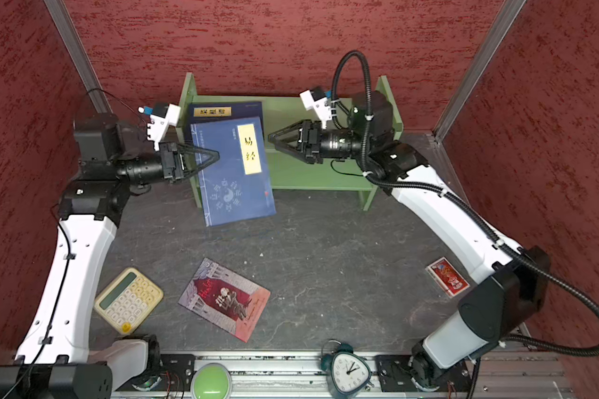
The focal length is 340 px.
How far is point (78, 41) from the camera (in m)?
0.988
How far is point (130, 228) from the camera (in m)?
0.992
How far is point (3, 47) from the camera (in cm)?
73.9
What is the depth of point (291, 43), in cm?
99.4
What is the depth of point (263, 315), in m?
0.837
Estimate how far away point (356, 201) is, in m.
1.050
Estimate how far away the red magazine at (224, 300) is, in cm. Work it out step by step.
Opposite edges: (188, 282), (259, 318)
Physical span: about 20.2 cm
Span in pixels = sqrt((259 - 188)^2 + (318 - 282)^2) = 80 px
Distance from the camera = focal length * physical span / span in pixels = 340 * 20.2 / 80 = 85.8 cm
